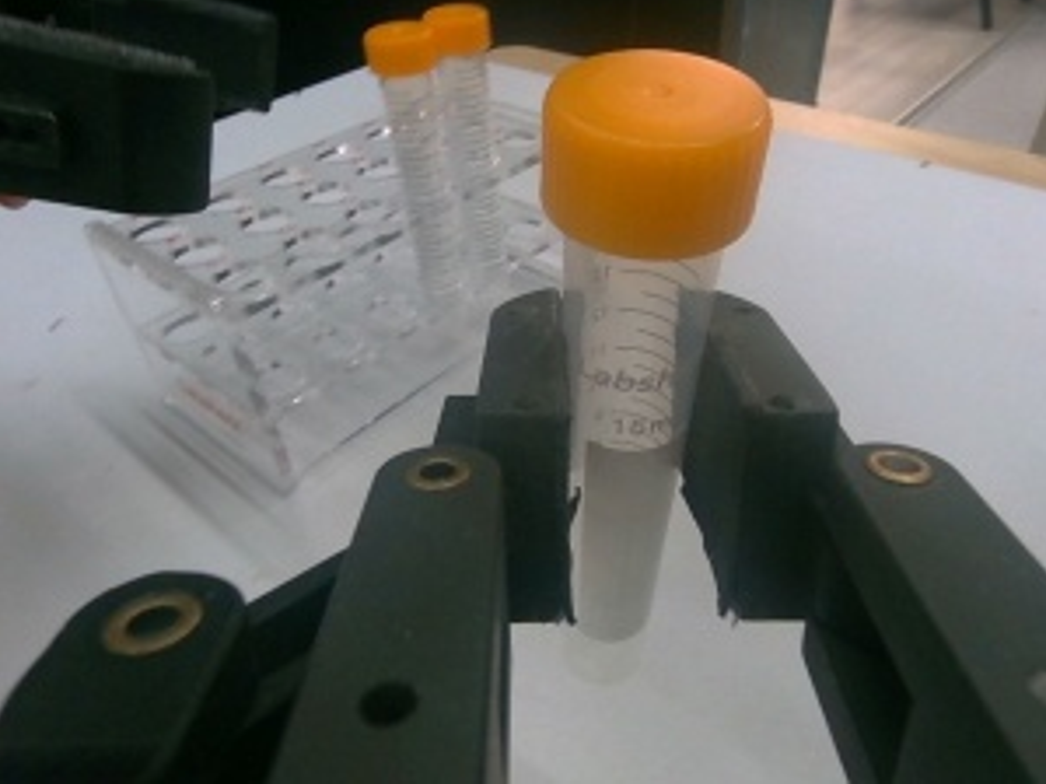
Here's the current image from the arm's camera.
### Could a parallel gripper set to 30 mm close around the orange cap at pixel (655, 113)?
Yes

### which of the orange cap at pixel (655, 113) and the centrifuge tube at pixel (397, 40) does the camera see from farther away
That's the centrifuge tube.

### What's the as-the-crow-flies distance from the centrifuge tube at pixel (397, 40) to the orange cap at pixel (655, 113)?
Looks like 7.4 in.

